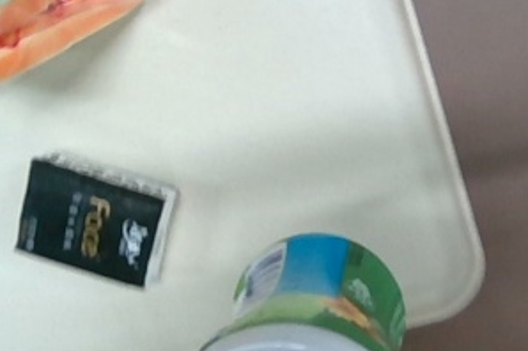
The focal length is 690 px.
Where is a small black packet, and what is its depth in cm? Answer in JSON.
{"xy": [93, 217], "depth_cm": 35.1}
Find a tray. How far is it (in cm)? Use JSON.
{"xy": [270, 91], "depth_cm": 35.6}
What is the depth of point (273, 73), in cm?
35.4
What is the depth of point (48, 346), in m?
0.40
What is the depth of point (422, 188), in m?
0.36
